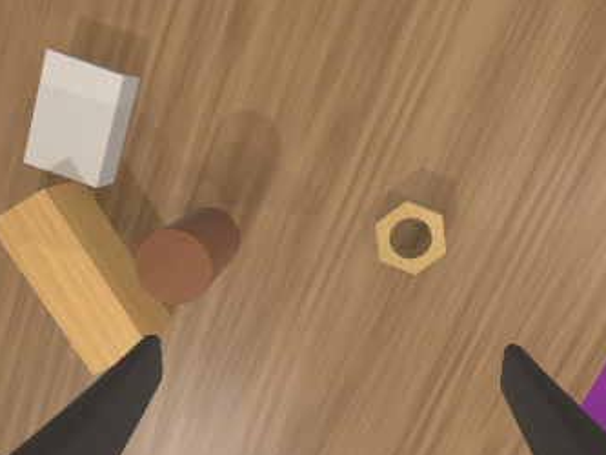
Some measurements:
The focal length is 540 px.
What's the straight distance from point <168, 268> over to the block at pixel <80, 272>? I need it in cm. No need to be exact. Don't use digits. five centimetres
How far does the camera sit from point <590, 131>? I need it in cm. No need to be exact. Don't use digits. twenty-six centimetres
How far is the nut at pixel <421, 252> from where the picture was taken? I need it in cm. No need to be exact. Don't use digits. twenty-seven centimetres
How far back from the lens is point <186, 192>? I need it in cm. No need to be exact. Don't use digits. twenty-nine centimetres
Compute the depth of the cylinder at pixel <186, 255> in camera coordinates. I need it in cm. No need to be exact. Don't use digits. twenty-three centimetres
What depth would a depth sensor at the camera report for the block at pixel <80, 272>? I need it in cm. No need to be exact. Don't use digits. twenty-six centimetres
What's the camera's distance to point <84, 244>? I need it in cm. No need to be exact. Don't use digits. twenty-six centimetres
